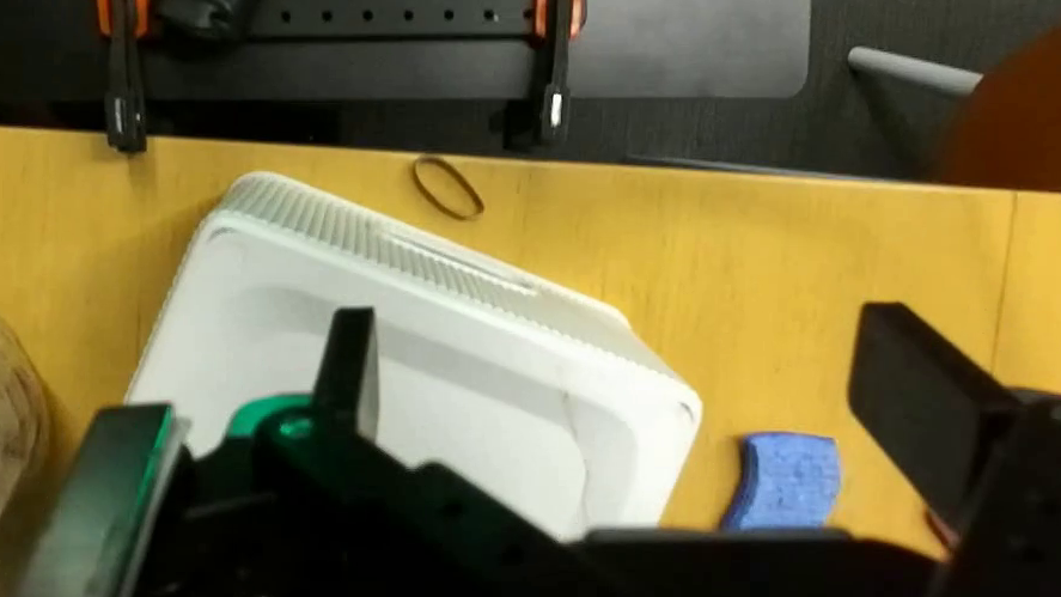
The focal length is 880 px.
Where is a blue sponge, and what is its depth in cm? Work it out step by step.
Pixel: (790, 463)
Edges: (741, 480), (839, 480)
Apparent size = 839 − 741 = 98 px
Real size ≈ 6.7 cm
Distance = focal length × real size ÷ apparent size = 880 × 6.7 ÷ 98 = 60.2 cm
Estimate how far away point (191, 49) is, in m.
0.572
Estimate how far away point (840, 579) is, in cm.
9.4
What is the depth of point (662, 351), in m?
0.611
